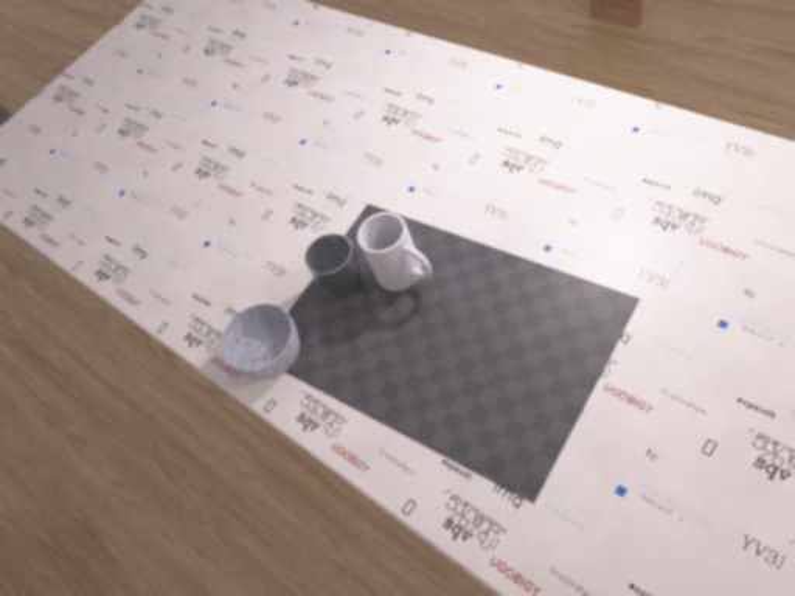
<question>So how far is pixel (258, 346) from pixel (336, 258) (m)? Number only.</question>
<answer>0.170</answer>
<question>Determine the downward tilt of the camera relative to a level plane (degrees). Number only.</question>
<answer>54</answer>
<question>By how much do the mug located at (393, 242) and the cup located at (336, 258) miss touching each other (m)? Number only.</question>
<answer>0.014</answer>
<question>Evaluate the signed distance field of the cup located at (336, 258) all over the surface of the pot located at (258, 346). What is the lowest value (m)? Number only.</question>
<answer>0.061</answer>
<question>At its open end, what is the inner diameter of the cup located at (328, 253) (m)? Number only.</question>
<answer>0.066</answer>
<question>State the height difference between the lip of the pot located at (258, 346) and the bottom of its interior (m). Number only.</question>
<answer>0.036</answer>
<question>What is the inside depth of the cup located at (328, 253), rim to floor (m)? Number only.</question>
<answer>0.070</answer>
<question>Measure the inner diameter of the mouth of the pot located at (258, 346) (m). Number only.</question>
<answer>0.102</answer>
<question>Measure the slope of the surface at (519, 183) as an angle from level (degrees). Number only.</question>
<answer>0</answer>
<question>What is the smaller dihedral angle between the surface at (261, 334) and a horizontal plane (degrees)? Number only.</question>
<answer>0</answer>
